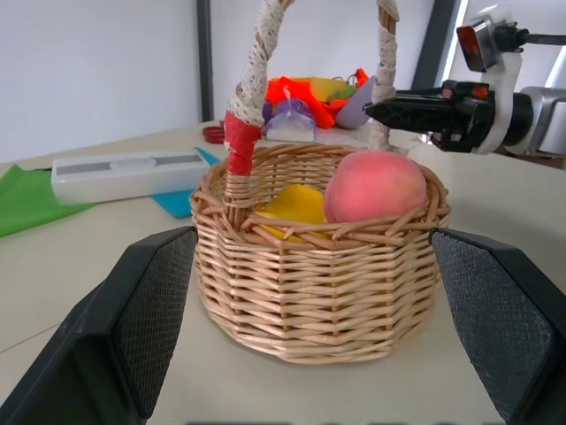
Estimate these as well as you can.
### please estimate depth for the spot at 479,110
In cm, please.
roughly 29.5 centimeters

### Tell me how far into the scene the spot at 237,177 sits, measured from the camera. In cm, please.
roughly 19.7 centimeters

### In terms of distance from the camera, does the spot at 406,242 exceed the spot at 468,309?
yes

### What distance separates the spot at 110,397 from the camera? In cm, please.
roughly 6.1 centimeters

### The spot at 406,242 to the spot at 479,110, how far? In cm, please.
roughly 16.8 centimeters

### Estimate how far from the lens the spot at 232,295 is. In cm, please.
roughly 23.3 centimeters

